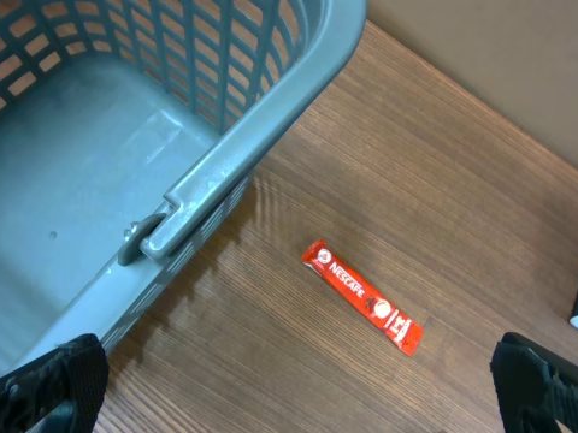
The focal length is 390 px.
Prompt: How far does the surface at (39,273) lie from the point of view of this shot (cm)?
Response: 37.7

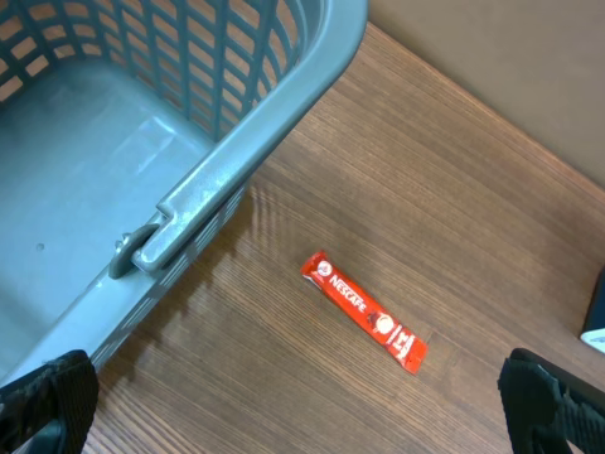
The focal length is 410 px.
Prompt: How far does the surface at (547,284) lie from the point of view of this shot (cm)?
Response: 46.9

